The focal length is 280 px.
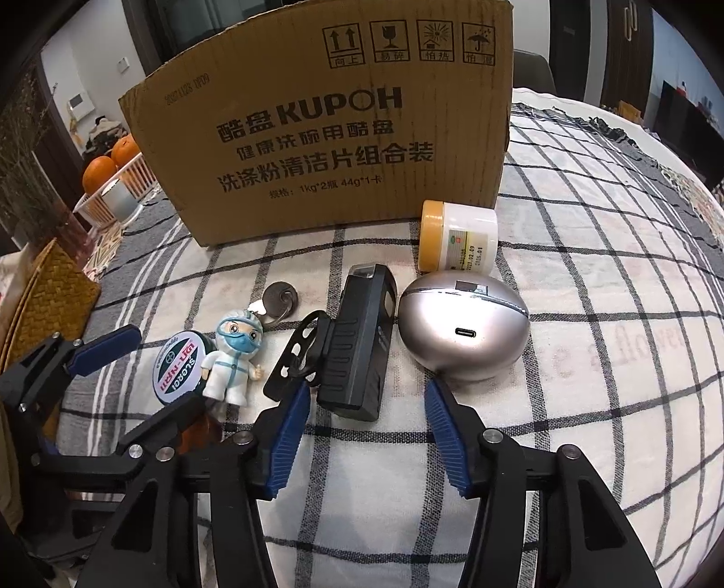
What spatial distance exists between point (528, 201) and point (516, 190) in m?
0.02

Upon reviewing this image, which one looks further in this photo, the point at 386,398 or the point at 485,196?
the point at 485,196

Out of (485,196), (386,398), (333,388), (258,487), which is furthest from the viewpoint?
(485,196)

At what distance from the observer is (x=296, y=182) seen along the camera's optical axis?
6.06 inches

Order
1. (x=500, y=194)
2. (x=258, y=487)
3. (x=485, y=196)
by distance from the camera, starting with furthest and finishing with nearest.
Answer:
(x=500, y=194)
(x=485, y=196)
(x=258, y=487)

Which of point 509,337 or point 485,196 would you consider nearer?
point 509,337

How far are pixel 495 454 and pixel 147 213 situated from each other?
44.1 centimetres

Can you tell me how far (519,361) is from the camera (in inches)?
4.85

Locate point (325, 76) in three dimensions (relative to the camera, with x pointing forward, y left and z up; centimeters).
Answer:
(9.8, 2.0, 11.3)

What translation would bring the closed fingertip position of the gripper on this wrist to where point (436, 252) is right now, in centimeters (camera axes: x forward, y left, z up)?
(0.3, -3.4, 6.6)

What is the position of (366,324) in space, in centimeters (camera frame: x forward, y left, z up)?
(11.6, 0.0, -0.5)

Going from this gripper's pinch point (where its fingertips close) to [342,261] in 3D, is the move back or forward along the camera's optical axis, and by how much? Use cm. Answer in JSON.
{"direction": "forward", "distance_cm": 4.4}

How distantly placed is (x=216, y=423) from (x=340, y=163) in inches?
6.25

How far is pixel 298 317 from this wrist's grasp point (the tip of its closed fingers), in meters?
0.06

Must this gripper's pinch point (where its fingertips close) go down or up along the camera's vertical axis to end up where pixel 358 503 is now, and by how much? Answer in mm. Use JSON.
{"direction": "down", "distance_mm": 47}

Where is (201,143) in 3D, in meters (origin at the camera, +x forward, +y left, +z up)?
(0.122, 0.098, 0.100)

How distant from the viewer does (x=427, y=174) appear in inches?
5.85

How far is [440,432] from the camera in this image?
9.2 cm

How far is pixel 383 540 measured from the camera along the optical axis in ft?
0.29

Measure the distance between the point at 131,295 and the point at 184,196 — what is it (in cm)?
12.6

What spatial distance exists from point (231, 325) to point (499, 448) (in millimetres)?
127

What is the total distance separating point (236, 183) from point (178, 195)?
0.05m

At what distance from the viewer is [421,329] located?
11.5 cm

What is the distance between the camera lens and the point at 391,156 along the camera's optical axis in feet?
0.46

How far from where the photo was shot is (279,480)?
70mm

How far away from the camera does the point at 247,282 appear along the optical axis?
0.579 ft
